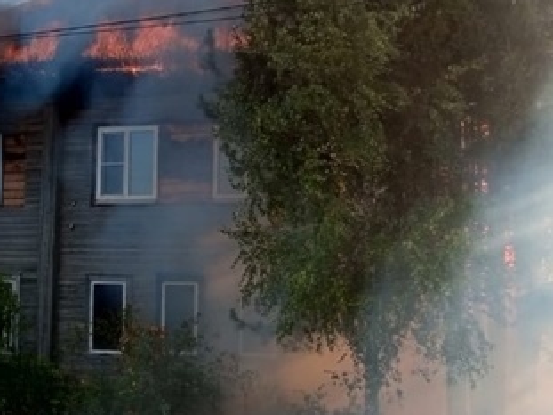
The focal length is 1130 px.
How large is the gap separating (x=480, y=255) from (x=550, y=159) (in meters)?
1.53

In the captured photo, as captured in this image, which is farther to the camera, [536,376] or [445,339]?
[536,376]

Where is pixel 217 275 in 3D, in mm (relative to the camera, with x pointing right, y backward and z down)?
(-963, -18765, 1106)

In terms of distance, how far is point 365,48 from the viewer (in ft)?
41.3

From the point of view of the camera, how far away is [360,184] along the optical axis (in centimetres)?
1363

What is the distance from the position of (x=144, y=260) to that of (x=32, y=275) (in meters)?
2.22

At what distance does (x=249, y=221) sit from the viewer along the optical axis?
1415 centimetres

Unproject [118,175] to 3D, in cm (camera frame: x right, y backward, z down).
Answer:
(-275, -1975, -56)

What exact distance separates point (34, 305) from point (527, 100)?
1014cm

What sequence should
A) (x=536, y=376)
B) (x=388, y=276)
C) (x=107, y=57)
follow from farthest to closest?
(x=107, y=57) → (x=536, y=376) → (x=388, y=276)

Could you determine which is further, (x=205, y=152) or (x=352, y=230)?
(x=205, y=152)

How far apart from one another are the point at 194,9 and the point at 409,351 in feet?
20.7

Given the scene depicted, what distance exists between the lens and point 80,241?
780 inches

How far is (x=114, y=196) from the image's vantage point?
64.6 ft

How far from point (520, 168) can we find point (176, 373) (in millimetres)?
5377

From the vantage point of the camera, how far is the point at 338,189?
1342 centimetres

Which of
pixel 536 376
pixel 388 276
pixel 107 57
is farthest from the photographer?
pixel 107 57

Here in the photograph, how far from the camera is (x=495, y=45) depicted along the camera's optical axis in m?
13.5

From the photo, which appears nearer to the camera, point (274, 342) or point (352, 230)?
point (352, 230)

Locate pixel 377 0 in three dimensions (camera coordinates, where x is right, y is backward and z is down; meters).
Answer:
(1.17, -13.01, -2.39)

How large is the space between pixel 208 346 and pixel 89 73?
5.33 meters

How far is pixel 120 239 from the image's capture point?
19.5 m

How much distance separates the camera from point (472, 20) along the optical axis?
13.3 meters
